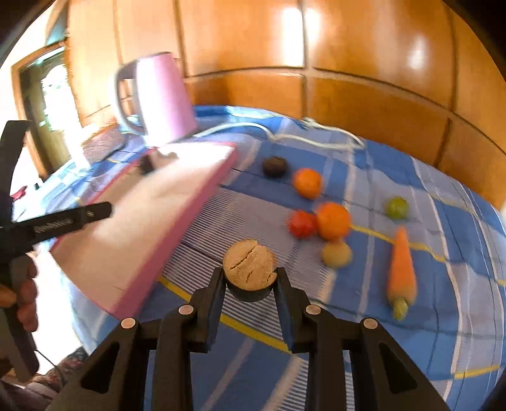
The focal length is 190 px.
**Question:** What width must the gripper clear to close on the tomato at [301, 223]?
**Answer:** around 3.0 cm

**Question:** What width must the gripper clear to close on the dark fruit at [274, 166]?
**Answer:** around 3.9 cm

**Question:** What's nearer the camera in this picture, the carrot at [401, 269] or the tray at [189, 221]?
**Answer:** the carrot

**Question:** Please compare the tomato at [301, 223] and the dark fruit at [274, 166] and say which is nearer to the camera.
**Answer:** the tomato

